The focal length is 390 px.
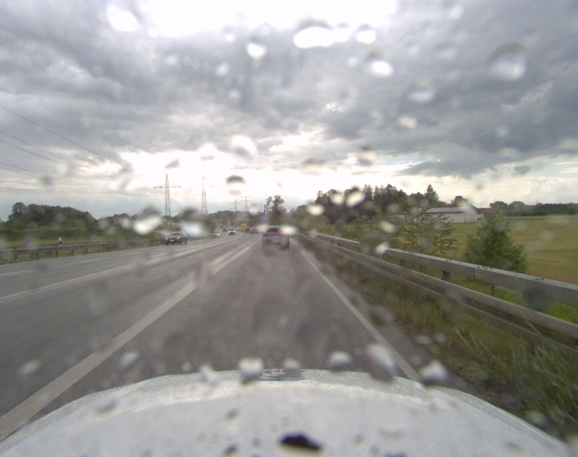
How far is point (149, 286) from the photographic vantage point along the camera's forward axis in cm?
980

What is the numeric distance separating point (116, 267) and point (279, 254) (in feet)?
26.4

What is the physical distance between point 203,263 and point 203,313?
9.74m

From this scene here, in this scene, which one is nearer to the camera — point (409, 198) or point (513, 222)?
point (513, 222)

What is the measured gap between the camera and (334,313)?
6.64 meters

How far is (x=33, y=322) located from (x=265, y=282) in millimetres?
5409

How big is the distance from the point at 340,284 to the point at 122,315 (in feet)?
17.1

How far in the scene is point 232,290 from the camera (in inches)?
350

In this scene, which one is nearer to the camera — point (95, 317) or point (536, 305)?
point (536, 305)

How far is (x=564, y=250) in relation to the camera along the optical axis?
54.4m

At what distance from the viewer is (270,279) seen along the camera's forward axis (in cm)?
1088

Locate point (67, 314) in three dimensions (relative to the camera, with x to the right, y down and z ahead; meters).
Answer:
(-3.94, 1.50, 6.69)

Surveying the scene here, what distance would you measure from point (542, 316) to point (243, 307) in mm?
4734

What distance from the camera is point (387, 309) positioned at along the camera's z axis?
6.84 metres

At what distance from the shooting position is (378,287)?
895 cm

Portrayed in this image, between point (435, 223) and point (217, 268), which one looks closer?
point (217, 268)

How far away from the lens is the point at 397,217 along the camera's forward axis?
33.5 meters

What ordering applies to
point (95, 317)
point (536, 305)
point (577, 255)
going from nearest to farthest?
point (536, 305) < point (95, 317) < point (577, 255)

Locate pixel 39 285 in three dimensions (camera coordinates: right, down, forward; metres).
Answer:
(-6.91, 1.56, 10.38)

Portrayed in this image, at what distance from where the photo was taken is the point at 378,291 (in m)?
8.41

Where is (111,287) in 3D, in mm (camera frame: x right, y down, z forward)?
(-4543, 1483, 9685)

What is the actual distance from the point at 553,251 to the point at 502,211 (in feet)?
126

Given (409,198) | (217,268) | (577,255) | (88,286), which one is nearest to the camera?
(88,286)
